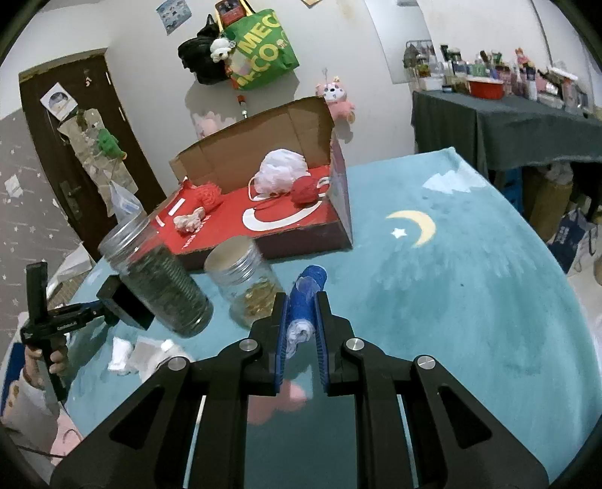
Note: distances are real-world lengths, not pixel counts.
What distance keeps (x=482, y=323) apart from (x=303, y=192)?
0.855 ft

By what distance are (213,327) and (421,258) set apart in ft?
0.679

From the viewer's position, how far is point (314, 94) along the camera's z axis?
1.047m

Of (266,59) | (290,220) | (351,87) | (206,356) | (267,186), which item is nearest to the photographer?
(206,356)

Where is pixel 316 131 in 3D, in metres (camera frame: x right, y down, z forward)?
(0.031, -0.199, 0.394)

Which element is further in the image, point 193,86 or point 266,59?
point 193,86

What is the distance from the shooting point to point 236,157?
0.449 meters

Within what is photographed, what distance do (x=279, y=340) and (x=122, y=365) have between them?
0.237 meters

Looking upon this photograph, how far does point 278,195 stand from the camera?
39.1cm

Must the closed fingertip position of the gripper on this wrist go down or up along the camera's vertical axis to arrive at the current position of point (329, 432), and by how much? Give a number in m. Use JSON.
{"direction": "down", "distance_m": 0.080}

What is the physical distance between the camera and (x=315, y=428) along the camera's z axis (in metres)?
0.109

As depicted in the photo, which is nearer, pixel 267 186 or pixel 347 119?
pixel 267 186

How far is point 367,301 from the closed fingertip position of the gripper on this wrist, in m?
0.073

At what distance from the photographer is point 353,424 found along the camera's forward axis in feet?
0.343

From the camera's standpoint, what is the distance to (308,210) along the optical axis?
0.318 m

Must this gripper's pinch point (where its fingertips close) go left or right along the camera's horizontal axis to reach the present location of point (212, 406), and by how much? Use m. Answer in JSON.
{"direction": "left", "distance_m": 0.023}

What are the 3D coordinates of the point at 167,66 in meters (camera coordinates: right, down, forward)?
(-0.828, -1.093, 0.976)

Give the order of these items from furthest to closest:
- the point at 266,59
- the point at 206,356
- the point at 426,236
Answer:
the point at 266,59
the point at 426,236
the point at 206,356

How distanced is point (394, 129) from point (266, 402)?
130.7 centimetres

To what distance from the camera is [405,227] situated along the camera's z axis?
230 millimetres

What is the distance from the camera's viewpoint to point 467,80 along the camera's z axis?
58.5 cm

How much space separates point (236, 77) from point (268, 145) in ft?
2.596

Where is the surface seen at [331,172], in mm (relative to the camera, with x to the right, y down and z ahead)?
(30, -64, 212)

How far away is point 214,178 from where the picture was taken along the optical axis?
1.597 ft

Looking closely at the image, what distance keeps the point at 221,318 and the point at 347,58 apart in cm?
124.2

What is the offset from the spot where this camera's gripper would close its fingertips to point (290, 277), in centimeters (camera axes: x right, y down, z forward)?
(-0.9, 0.1, 10.0)

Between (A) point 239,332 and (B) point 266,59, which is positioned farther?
(B) point 266,59
